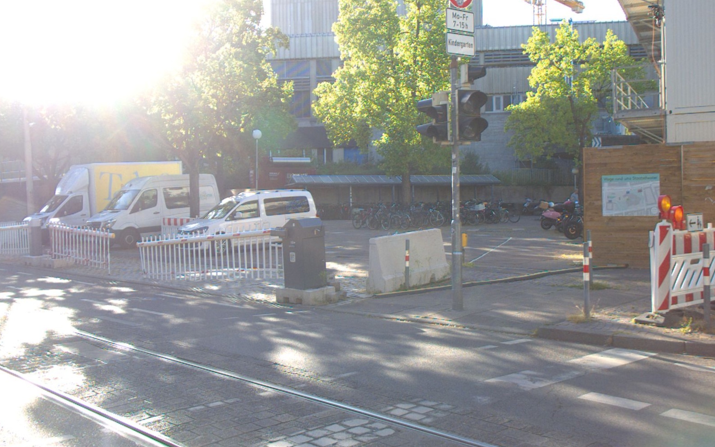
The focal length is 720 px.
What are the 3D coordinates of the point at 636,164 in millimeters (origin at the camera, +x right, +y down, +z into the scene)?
(5919, -1197, 15304)

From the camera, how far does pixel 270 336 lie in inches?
360

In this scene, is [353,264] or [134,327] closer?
[134,327]

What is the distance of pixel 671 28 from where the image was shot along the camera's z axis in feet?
52.4

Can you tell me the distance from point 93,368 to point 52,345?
1755 millimetres

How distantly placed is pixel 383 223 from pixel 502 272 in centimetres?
1747

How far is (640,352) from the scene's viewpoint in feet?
25.6

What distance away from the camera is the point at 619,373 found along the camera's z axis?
6.85 m

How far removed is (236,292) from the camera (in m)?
14.7

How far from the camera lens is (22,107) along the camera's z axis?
109 ft

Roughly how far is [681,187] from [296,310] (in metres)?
8.41

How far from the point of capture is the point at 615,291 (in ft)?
38.8

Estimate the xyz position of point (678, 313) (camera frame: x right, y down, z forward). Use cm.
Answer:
(395, 105, 893)

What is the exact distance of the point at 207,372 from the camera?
710 cm

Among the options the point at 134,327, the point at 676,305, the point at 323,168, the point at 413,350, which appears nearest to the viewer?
the point at 413,350

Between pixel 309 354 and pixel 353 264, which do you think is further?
pixel 353 264

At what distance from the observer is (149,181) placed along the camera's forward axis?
89.9 ft

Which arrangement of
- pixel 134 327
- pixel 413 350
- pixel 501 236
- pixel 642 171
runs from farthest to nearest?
pixel 501 236, pixel 642 171, pixel 134 327, pixel 413 350

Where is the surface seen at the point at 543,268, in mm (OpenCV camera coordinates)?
(4000, 921, 15616)

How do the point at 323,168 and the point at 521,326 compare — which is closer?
the point at 521,326

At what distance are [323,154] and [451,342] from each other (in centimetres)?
5090

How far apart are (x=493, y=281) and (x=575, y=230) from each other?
1121cm

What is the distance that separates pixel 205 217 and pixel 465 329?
15570 mm
